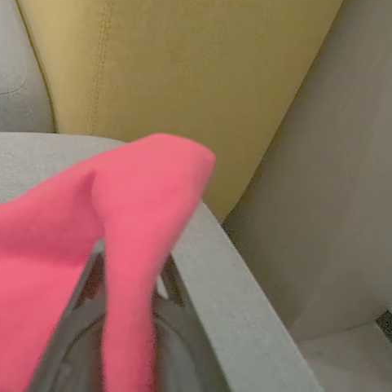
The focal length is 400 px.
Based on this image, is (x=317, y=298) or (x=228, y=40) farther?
(x=317, y=298)

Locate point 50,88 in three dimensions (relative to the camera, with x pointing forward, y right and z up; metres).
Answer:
(0.535, -0.198, 0.149)

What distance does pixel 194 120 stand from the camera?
0.512 meters

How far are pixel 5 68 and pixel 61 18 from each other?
0.096 m

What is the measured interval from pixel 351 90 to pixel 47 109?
0.382m

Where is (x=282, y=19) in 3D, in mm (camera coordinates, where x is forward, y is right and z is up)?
(472, 92, 193)

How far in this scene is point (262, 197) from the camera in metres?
0.685

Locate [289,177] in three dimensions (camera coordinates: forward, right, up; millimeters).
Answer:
(625, 134, 27)

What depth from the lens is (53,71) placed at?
1.720ft

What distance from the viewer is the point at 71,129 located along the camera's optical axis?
500mm

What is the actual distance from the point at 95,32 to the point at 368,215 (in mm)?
398

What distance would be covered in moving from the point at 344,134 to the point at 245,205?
0.750ft

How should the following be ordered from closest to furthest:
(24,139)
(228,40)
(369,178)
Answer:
1. (24,139)
2. (228,40)
3. (369,178)

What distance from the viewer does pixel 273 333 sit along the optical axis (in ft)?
0.800

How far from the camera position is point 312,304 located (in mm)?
659

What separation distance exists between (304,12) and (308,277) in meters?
0.372

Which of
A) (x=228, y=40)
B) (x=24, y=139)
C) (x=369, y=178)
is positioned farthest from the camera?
(x=369, y=178)

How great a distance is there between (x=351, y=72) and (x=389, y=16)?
6.8cm

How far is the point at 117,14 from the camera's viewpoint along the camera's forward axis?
1.321ft

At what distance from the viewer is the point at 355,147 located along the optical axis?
0.535 m

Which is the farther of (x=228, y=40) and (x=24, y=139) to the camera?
(x=228, y=40)

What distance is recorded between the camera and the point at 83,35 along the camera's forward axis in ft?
1.432
